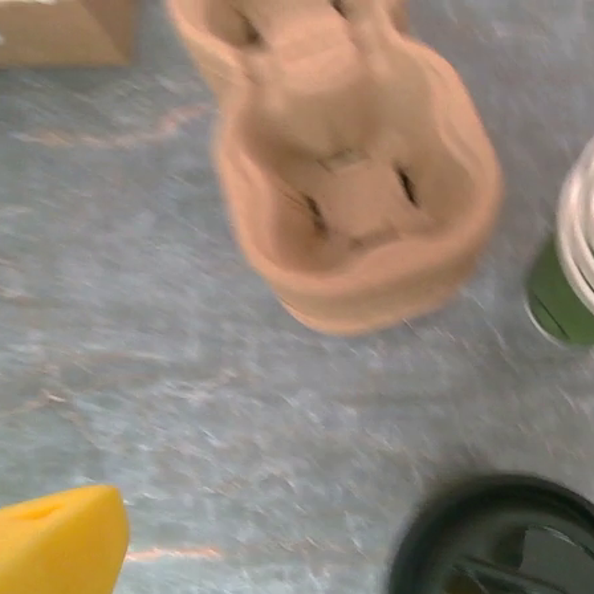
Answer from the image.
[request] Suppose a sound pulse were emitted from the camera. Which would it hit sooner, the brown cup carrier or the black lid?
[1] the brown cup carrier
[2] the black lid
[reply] [2] the black lid
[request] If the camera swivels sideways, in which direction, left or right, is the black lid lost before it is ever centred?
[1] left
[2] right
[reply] [1] left
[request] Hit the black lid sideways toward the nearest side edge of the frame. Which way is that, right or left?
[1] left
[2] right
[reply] [2] right
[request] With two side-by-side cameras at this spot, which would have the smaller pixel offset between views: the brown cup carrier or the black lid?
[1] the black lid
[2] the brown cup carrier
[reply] [2] the brown cup carrier
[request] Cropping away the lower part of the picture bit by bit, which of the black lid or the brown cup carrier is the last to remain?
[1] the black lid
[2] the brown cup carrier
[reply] [2] the brown cup carrier
